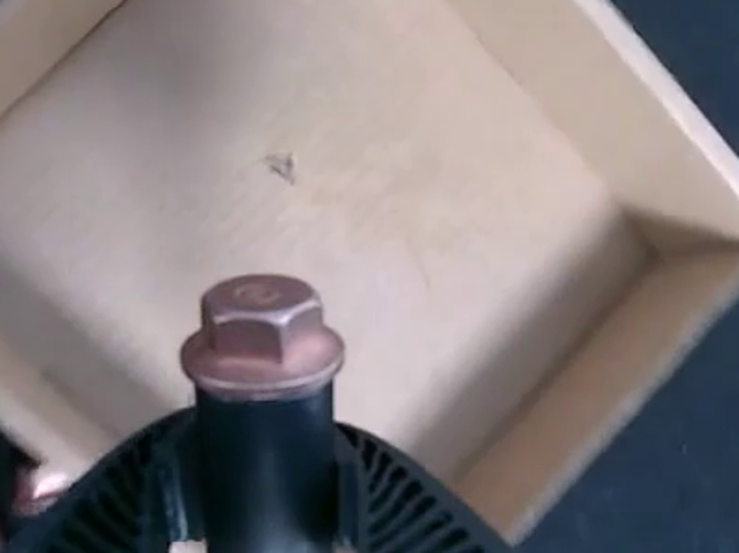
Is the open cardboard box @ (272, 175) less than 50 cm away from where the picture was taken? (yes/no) yes
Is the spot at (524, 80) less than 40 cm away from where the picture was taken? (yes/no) yes
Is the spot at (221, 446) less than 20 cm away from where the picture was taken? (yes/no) yes
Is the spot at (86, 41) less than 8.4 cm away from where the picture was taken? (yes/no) no
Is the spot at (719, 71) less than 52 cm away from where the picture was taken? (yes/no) yes
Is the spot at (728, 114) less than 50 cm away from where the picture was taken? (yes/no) yes
